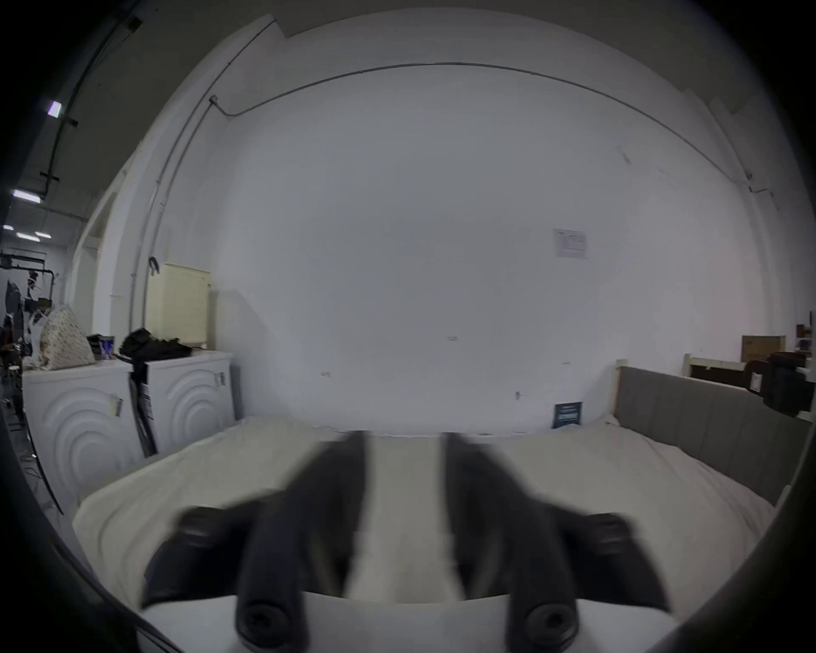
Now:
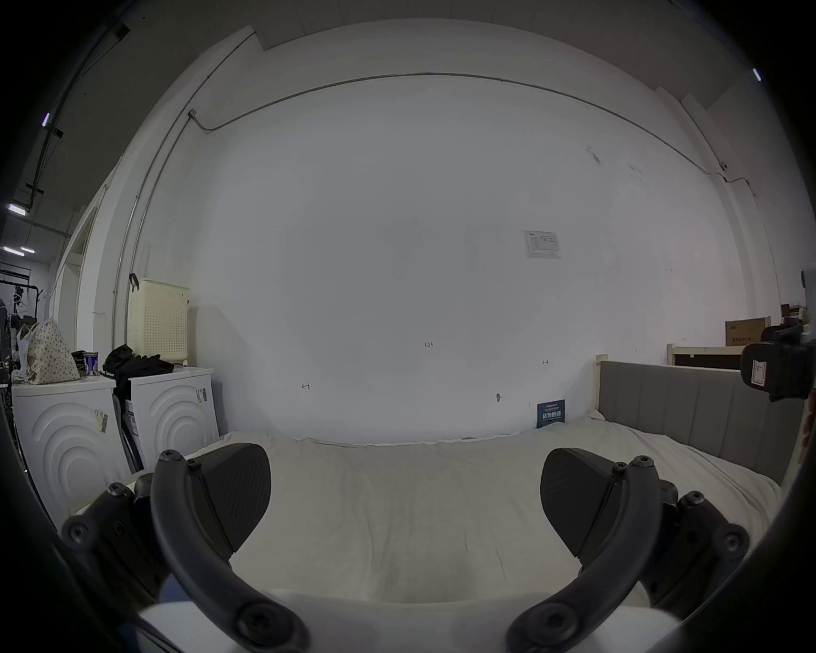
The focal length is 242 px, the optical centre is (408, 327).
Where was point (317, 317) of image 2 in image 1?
[341, 306]
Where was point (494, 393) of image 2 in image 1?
[513, 390]
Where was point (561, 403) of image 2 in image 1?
[578, 405]
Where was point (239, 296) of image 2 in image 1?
[261, 281]
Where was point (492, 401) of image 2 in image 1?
[511, 399]
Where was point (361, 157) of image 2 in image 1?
[389, 146]
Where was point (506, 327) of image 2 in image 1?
[530, 325]
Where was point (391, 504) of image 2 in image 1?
[409, 497]
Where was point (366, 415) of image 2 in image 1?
[386, 405]
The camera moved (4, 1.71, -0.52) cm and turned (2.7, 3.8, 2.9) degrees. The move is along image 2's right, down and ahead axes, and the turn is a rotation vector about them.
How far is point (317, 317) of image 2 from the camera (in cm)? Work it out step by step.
Match in image 1: (341, 306)
Lens distortion: small
Without the rotation = (341, 306) rotated by (-2.7, -3.8, -2.9) degrees = (323, 321)
Parallax in x = 323 − 317 = 6 px, too small to triangulate
Depth by eye ≈ 119.6 cm
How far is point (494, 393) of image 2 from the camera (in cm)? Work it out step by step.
Match in image 1: (513, 390)
Lens distortion: too large to triangulate
Depth by eye ≈ 113.7 cm
